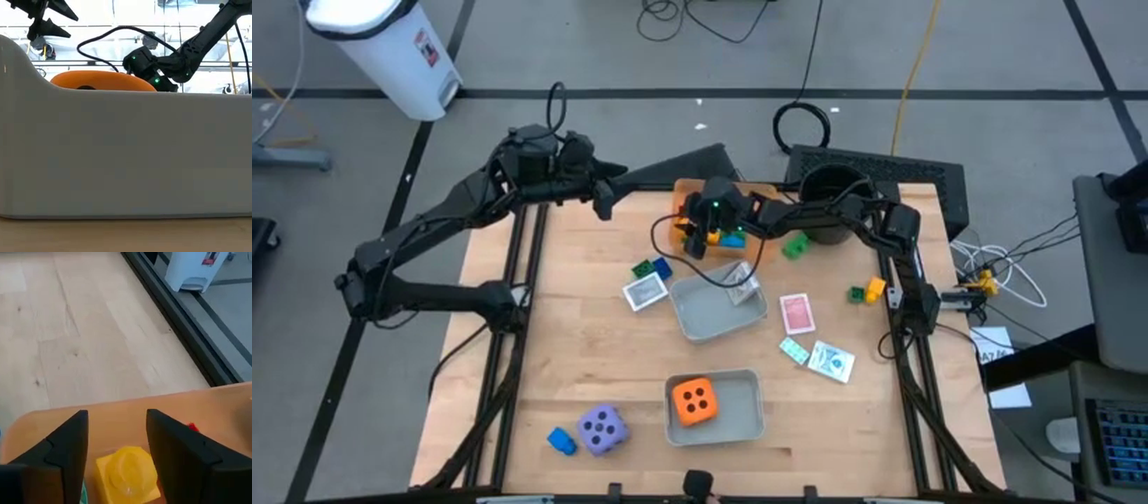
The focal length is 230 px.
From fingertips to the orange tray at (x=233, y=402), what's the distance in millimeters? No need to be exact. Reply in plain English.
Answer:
Distance is 108 mm.
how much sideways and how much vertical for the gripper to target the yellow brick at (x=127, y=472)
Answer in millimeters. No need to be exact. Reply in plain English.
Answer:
7 mm right and 33 mm down.
